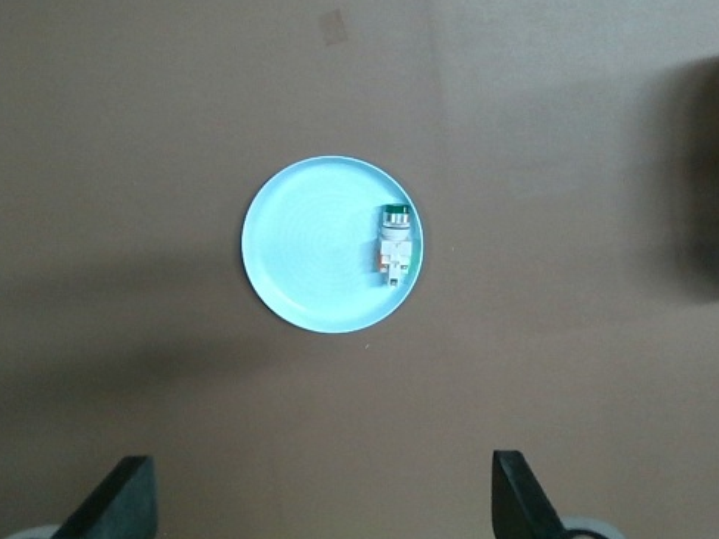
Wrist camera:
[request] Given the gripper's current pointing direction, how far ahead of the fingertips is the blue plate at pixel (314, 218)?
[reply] About 0.434 m.
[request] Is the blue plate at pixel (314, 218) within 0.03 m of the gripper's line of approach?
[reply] No
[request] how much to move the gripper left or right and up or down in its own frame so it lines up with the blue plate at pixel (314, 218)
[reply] 0.040 m left, 0.058 m up.
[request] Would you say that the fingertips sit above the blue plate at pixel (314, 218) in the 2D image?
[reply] No.
